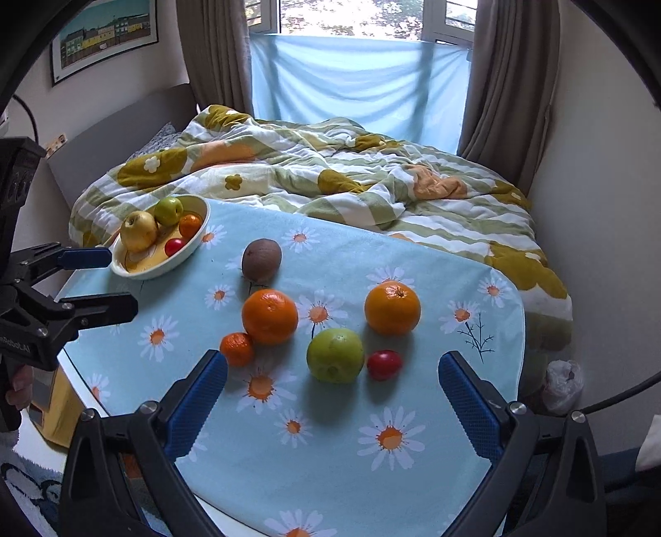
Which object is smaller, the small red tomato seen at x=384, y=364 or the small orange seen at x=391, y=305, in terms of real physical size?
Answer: small red tomato
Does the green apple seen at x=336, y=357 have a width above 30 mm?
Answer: yes
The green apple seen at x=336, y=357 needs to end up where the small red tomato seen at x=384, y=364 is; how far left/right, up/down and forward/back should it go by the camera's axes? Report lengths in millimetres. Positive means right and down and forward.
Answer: [+46, +14, +19]
